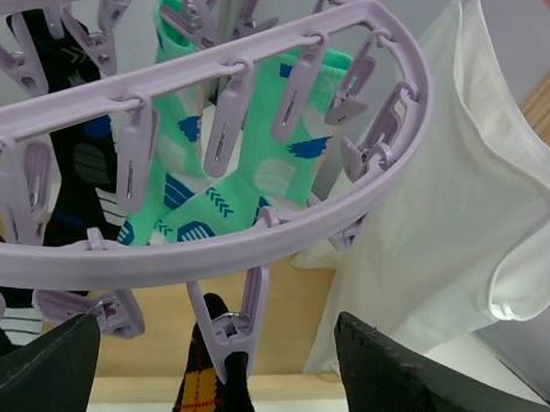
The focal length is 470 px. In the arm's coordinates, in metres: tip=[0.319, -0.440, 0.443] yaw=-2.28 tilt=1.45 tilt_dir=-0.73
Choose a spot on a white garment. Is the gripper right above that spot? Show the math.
White garment: at (441, 242)
Spot straight below the gripper: (194, 401)
Gap right in the image ≈ 0.194 m
Gap up in the image ≈ 0.148 m
Image right, in the arm's axes = (cos(yaw), sin(yaw)) = (cos(-2.28), sin(-2.28)) = (-0.651, -0.759)
Image up, in the arm's axes = (-sin(yaw), cos(yaw)) = (0.759, -0.651)
Move = gap right · image right + gap up · image up = 0.194 · (-0.651, -0.759) + 0.148 · (0.759, -0.651) = (-0.014, -0.244) m
Goal = tip + move = (0.319, -0.440) + (-0.014, -0.244) = (0.305, -0.684) m
Length of the move = √((-0.014)² + (-0.244)²) = 0.244 m
Lined up (within 0.02 m)? 0.244 ≥ 0.02, so no
